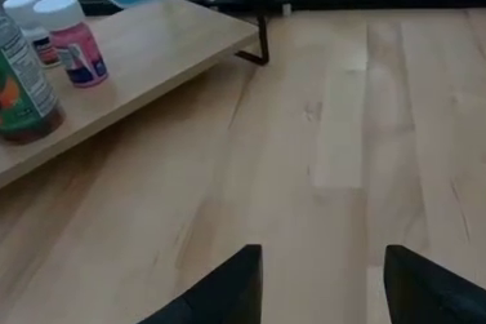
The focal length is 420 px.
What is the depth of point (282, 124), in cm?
42.6
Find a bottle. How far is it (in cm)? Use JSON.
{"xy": [58, 10], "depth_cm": 36.1}
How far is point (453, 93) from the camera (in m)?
0.444
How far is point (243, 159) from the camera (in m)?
0.393
